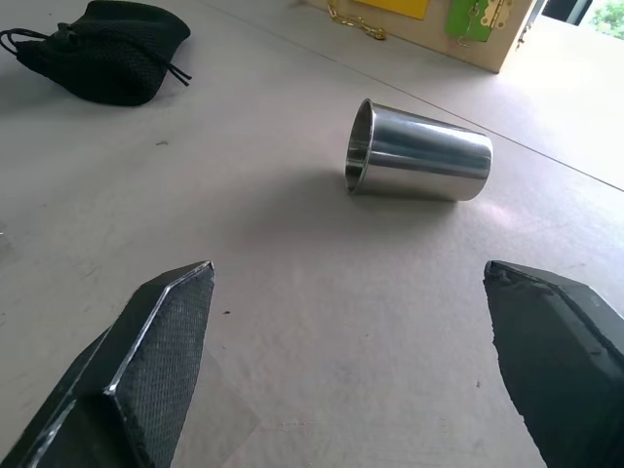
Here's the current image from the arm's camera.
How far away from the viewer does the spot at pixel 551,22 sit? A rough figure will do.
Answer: 21 inches.
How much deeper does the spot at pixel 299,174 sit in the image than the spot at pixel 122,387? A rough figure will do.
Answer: 8 inches.
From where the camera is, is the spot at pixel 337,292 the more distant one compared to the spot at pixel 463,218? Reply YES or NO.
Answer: NO.
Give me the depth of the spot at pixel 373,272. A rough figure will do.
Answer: 8 inches.
